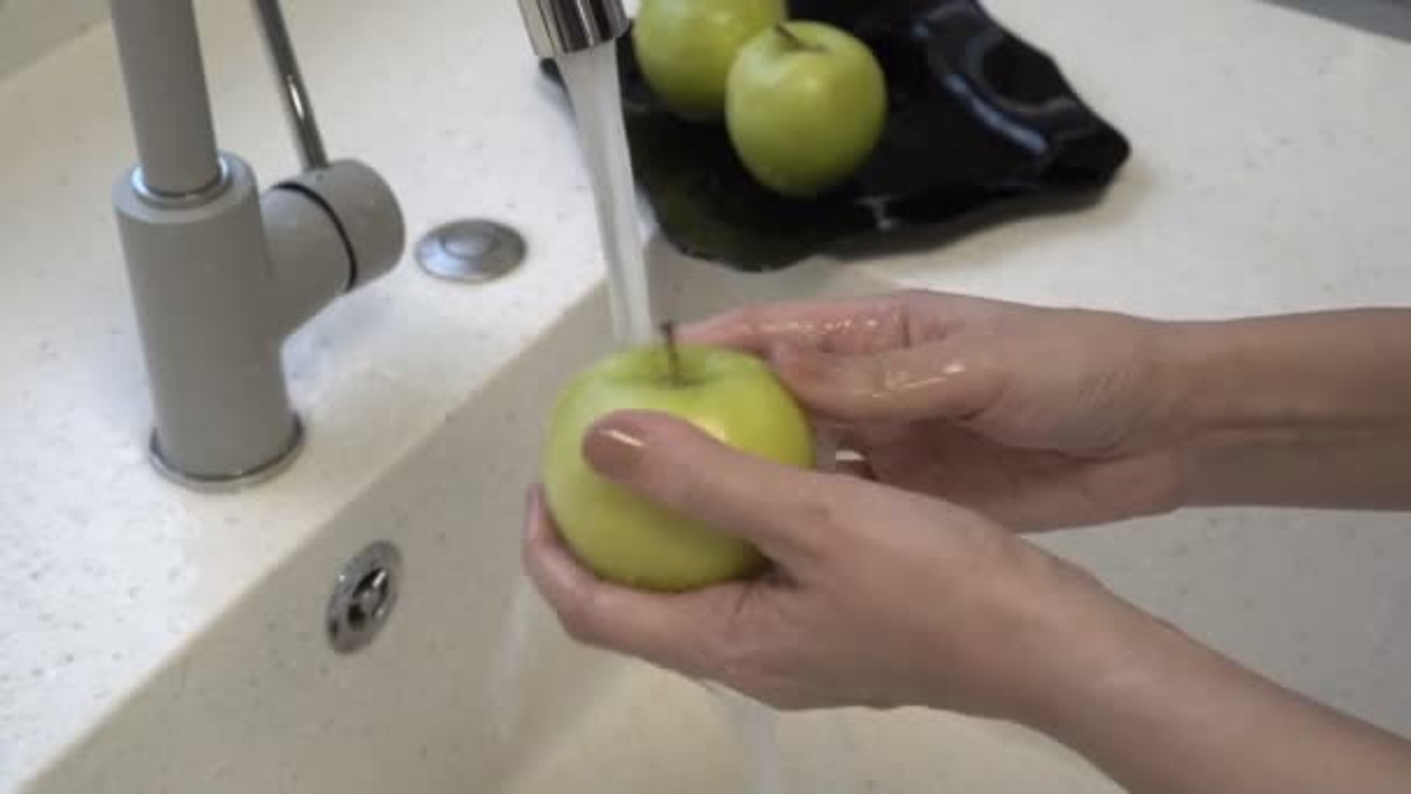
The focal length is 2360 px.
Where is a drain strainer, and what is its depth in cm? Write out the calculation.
Pixel: (363, 597)
Edge pixels: (337, 651), (388, 544)
Size in the image = √((388 - 337)² + (651 - 544)²) = 119 px
Real size ≈ 3.6 cm
Depth = focal length × real size / size in the image = 2360 × 3.6 / 119 = 71.4 cm
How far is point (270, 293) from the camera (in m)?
0.67
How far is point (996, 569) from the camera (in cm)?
58.5
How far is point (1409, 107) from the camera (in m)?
0.91
